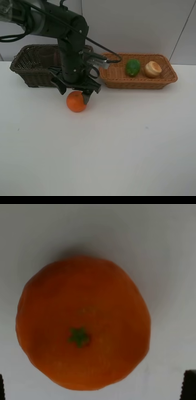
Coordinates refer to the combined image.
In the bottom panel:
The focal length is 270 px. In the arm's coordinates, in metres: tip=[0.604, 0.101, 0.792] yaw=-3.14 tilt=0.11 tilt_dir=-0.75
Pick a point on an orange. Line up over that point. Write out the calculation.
Orange: at (83, 322)
Spot straight below the gripper: (93, 369)
Gap right in the picture: about -0.005 m
Gap up in the picture: about 0.023 m
Picture right, in the arm's axes = (cos(yaw), sin(yaw)) = (cos(-3.14), sin(-3.14)) = (-1.000, -0.002)
Picture up, in the arm's axes = (-sin(yaw), cos(yaw)) = (0.002, -1.000)
Move = gap right * picture right + gap up * picture up = -0.005 * (-1.000, -0.002) + 0.023 * (0.002, -1.000) = (0.005, -0.023) m
New position = tip + move = (0.604, 0.101) + (0.005, -0.023) = (0.609, 0.078) m
Distance to move = sqrt(0.005^2 + (-0.023)^2) = 0.024 m
Lined up already (within 0.02 m)? 0.024 >= 0.02, so no
